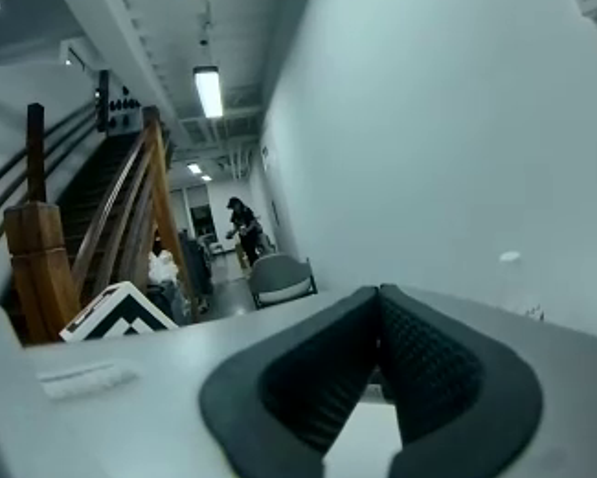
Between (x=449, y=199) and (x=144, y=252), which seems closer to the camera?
(x=449, y=199)

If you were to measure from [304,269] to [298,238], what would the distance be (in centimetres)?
73.1

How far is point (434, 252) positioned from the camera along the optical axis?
0.793m

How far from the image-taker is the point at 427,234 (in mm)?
799

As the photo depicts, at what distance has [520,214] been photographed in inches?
17.59

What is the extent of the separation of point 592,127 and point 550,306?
0.376 meters

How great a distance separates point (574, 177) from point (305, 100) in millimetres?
1519

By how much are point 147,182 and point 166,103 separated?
0.972 metres

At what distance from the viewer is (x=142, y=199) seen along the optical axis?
232.6cm

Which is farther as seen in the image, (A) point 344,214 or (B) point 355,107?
(A) point 344,214

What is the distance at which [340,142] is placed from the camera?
4.005ft

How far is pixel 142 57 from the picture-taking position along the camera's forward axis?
75.50 inches

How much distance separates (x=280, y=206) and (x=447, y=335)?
332.4 centimetres

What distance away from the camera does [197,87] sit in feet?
7.217

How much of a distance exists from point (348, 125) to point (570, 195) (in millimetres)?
916

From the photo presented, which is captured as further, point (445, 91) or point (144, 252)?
point (144, 252)

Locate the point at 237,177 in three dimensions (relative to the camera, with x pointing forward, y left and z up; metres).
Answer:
(4.206, 0.924, 0.879)

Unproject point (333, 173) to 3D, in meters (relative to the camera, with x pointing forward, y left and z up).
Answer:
(1.421, -0.174, 0.332)

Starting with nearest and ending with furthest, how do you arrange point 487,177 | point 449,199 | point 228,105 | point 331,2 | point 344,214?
1. point 487,177
2. point 449,199
3. point 331,2
4. point 344,214
5. point 228,105

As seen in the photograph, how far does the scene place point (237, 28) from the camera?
1.881 metres

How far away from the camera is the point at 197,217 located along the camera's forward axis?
14.487 ft

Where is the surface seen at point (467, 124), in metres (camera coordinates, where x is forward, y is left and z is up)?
(0.496, -0.367, 0.238)

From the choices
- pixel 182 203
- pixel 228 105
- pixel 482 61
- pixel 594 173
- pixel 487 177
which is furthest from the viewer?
pixel 182 203
